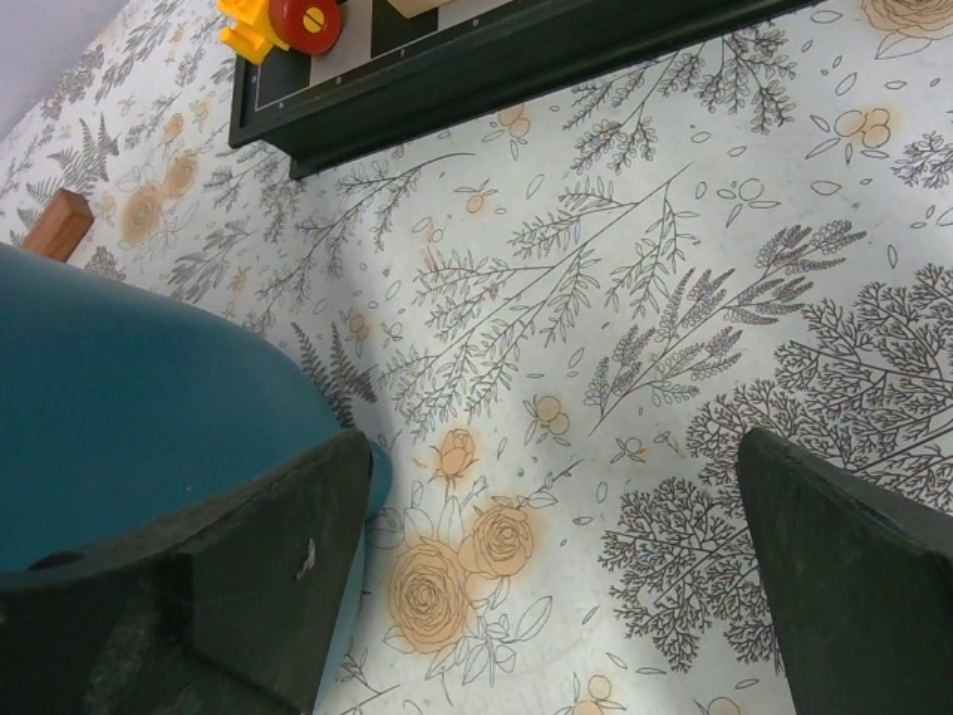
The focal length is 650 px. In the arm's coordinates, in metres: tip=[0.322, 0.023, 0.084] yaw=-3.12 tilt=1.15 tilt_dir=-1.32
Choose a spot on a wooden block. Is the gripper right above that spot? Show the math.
Wooden block: at (66, 219)
Where the gripper would land: (667, 463)
Offset right in the image ~ -0.391 m
Offset up in the image ~ 0.171 m
Image right, in the arm's axes = (cos(yaw), sin(yaw)) = (cos(-3.12), sin(-3.12)) = (-1.000, -0.022)
Image up, in the arm's axes = (-sin(yaw), cos(yaw)) = (0.022, -1.000)
Move = offset right * image right + offset up * image up = -0.391 * (-1.000, -0.022) + 0.171 * (0.022, -1.000) = (0.395, -0.162) m
Goal = tip + move = (0.322, 0.023) + (0.395, -0.162) = (0.717, -0.139) m
Length of the move = sqrt(0.395**2 + (-0.162)**2) = 0.427 m
Lined up (within 0.02 m)? 0.427 >= 0.02, so no
